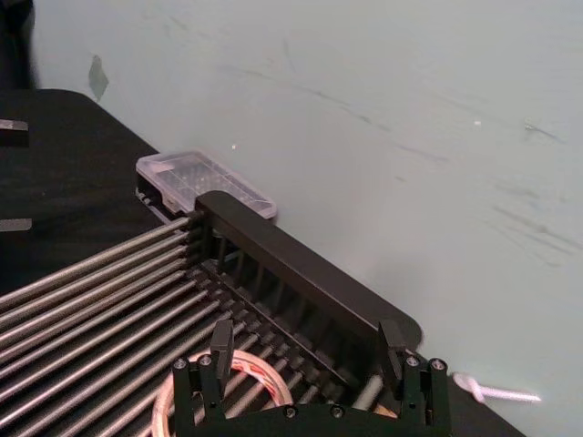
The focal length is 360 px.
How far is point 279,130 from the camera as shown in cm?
38.6

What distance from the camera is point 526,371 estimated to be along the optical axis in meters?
0.293

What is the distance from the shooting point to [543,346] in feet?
0.911

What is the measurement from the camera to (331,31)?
0.310 meters

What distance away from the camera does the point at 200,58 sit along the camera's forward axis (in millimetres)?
430

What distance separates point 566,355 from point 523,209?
118 millimetres

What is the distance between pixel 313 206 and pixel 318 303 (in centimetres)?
14.6

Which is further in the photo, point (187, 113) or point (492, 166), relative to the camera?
point (187, 113)

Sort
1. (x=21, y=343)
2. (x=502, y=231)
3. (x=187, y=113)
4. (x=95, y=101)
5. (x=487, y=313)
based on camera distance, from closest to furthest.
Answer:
1. (x=21, y=343)
2. (x=502, y=231)
3. (x=487, y=313)
4. (x=187, y=113)
5. (x=95, y=101)

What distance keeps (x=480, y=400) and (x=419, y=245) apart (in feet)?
0.474

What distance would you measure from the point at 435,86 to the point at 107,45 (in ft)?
1.729

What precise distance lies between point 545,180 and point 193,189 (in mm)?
323

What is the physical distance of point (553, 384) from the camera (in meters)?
0.283

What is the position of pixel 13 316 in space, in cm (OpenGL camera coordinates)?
(-17.3, -5.7, -22.0)

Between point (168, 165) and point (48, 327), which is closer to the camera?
point (48, 327)

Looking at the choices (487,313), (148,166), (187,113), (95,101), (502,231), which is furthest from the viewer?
(95,101)

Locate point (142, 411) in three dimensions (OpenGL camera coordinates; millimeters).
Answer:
(-103, -128, -241)

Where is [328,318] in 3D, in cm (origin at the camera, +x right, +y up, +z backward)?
(2.6, -7.1, -27.0)

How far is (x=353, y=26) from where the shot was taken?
29.5 centimetres

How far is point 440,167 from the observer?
28.6 centimetres

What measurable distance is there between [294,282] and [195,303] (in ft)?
0.339

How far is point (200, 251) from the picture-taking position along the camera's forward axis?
34.1 centimetres

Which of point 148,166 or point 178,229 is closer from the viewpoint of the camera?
point 178,229
